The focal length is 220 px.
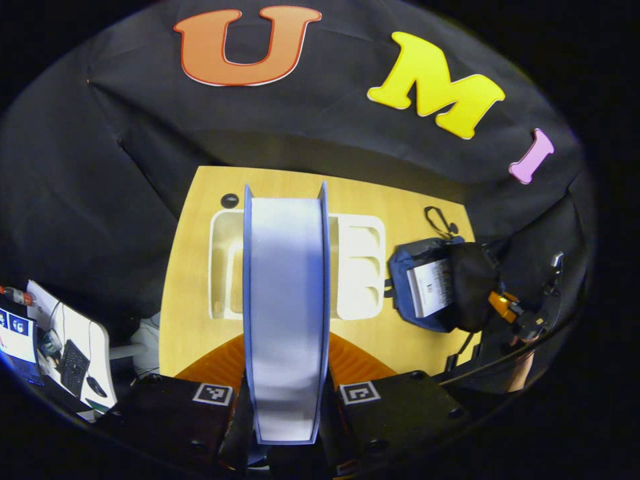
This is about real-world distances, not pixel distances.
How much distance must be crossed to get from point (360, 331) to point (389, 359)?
0.144m

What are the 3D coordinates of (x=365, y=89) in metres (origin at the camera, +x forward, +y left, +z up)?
(0.380, -0.129, 0.409)

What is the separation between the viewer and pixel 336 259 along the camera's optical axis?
0.395m

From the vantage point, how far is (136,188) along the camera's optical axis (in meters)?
0.528

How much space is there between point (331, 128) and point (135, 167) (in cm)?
66.2

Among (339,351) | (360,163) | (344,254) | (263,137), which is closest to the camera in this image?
(339,351)

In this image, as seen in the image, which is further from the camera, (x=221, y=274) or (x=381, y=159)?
(x=381, y=159)

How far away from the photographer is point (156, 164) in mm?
537

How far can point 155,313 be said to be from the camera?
90.9cm

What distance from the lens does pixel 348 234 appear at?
1.306 ft

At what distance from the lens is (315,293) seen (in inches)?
4.02

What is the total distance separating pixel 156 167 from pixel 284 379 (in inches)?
32.55

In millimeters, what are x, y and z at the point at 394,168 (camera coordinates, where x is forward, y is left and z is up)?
(640, -255, 268)

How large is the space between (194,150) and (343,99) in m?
0.476

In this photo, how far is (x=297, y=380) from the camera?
0.289ft

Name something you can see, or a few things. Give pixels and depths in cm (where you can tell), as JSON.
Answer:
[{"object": "bookshelf", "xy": [287, 303], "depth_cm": 9.8}, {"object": "side table", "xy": [63, 333]}]

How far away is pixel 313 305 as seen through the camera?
0.100 meters

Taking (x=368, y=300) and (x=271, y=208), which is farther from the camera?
(x=368, y=300)
